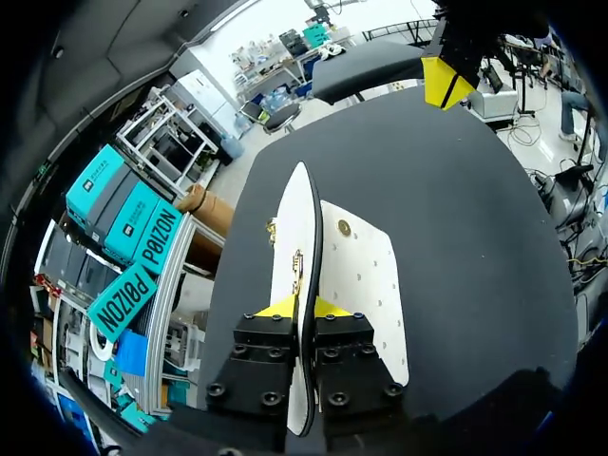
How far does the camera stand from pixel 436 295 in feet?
0.654

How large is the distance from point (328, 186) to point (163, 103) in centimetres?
424.4

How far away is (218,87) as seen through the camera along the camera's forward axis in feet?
12.343

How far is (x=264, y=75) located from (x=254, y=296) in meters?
5.133

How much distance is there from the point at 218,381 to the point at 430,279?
25.4 cm

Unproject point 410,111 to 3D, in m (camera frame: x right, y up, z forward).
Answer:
(0.276, 0.294, 0.403)

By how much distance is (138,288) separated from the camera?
22.39 inches

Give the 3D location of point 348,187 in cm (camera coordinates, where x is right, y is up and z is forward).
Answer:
(8.6, 7.5, 38.0)

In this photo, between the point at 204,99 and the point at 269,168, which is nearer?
the point at 269,168

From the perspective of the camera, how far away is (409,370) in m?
0.166

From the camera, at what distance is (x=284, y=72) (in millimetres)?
3696

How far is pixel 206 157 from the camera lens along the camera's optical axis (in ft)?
11.494

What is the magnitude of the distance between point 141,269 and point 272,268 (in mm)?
662

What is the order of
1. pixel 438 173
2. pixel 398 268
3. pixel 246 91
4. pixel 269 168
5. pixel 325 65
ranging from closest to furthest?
pixel 398 268 < pixel 438 173 < pixel 269 168 < pixel 325 65 < pixel 246 91

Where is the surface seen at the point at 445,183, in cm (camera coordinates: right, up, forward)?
(23.3, 6.9, 26.7)

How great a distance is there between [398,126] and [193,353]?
1375 mm

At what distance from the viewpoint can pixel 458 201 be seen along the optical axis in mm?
239

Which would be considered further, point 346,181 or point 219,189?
point 219,189

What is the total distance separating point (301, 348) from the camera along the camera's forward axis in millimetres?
89

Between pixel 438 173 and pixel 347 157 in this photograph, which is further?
pixel 347 157

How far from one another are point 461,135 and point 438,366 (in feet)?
1.342

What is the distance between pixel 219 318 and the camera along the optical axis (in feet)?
1.220

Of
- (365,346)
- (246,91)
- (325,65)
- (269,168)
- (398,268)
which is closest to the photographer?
(365,346)
